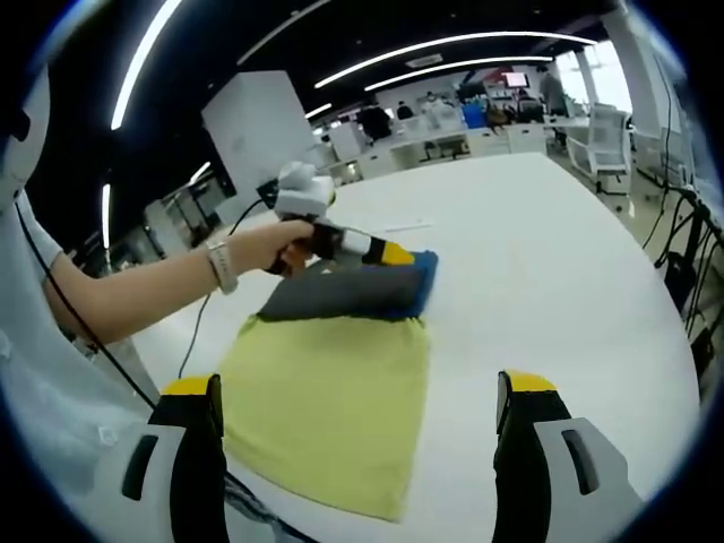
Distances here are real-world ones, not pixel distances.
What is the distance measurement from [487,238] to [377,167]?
2213mm

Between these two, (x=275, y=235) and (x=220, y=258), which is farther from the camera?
(x=275, y=235)

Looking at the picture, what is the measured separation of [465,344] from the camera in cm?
24.8

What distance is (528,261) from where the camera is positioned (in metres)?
0.302

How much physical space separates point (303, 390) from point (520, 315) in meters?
0.289

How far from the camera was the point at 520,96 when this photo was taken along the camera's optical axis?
8.887 feet

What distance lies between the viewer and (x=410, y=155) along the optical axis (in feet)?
8.887

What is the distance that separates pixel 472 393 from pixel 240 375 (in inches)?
13.40

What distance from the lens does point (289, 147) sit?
9.488ft

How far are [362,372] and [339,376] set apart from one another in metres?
0.030

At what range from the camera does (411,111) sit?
5.428 metres

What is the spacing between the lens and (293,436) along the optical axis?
0.729ft

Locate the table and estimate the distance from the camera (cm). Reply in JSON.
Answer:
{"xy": [543, 272], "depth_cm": 27.3}

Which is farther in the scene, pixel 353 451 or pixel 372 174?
pixel 372 174

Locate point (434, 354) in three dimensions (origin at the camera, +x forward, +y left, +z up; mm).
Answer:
(254, -89, -95)

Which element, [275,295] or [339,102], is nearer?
[275,295]

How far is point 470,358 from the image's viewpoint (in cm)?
23.1

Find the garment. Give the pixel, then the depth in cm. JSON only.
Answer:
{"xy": [339, 396], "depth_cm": 25.2}

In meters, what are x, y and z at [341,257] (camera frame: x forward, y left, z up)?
(0.280, 0.019, 0.017)
